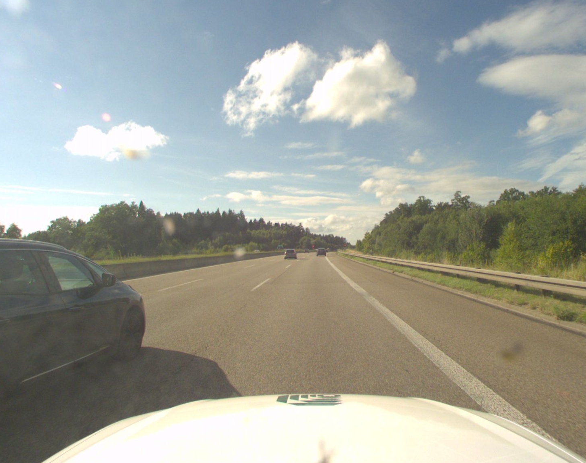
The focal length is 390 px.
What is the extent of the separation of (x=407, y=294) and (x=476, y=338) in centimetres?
603

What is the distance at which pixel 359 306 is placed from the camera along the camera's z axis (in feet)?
33.3

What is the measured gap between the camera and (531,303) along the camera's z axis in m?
9.48

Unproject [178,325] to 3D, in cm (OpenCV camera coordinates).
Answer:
(-229, 186, 789)

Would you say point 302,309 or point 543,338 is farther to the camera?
point 302,309

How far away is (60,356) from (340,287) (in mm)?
11804

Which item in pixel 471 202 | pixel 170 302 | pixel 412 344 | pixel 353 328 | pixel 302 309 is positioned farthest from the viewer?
pixel 471 202

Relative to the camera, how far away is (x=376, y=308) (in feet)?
31.7

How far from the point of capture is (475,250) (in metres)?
36.2

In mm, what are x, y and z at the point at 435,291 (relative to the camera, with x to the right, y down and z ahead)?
(4852, 2018, 13067)

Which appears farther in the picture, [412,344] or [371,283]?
[371,283]

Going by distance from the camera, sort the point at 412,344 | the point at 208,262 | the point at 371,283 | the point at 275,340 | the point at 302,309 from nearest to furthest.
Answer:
the point at 412,344
the point at 275,340
the point at 302,309
the point at 371,283
the point at 208,262

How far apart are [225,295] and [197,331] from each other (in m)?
5.63

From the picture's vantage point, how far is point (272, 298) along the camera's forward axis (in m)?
11.9

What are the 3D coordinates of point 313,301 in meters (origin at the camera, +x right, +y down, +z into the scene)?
(0.58, 1.96, 11.06)

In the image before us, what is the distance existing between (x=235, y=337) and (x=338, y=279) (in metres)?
12.8

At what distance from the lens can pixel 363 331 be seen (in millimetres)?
7104

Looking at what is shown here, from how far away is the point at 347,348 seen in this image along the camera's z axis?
5.82 m

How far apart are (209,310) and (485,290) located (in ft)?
27.5

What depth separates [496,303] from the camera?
417 inches

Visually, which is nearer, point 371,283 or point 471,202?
point 371,283

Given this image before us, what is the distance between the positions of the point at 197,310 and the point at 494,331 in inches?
266

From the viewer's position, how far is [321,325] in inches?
300
